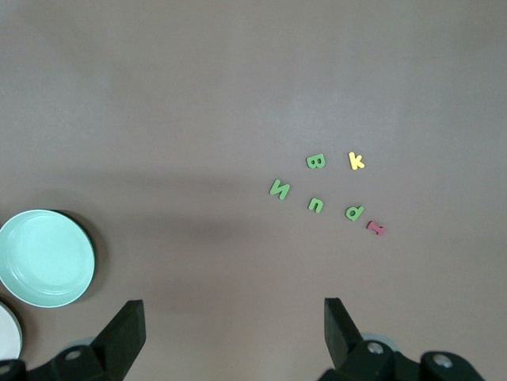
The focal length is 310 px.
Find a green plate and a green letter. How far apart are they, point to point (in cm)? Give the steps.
Green plate: pixel (46, 252), depth ≈ 61.2 cm
Green letter: pixel (277, 190), depth ≈ 58.5 cm
Gap in the image plane ≈ 48.0 cm
Depth gap = 61.2 - 58.5 = 2.7 cm
Straight-line distance = √(gap in the image plane² + depth gap²) = √(48.0² + 2.7²) = 48.1 cm
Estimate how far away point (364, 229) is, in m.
0.592
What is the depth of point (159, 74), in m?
0.567
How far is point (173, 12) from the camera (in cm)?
55.1
